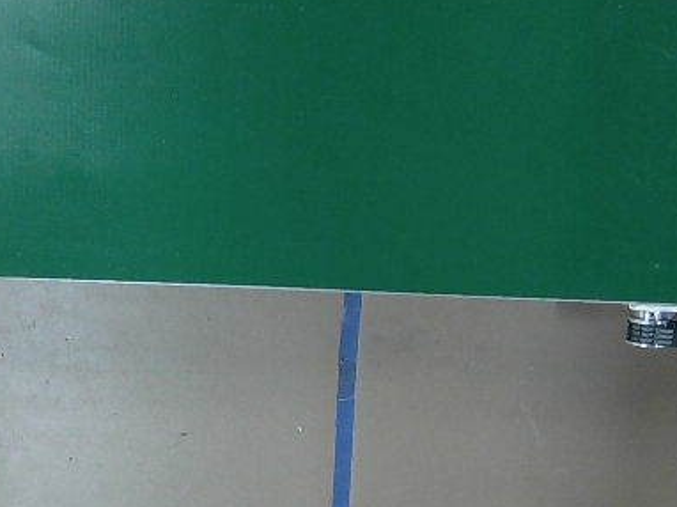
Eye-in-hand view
How far off is the surface at (511, 465) from whoever took this picture in centimetres?

Approximately 48.4 centimeters.

depth from camera for the surface at (174, 77)
(in centimetres)

The camera is 38.1 centimeters from the surface at (174, 77).

Out of the surface at (477, 431) and the surface at (601, 87), which one is the farther away?

It's the surface at (477, 431).

If I'm looking through this camera, how far away is the surface at (263, 68) in centimetres?

Roughly 38.1 centimeters from the viewpoint.

Looking at this photo, what's the depth of the surface at (539, 208) in centimetres?

39.3 centimeters, roughly.

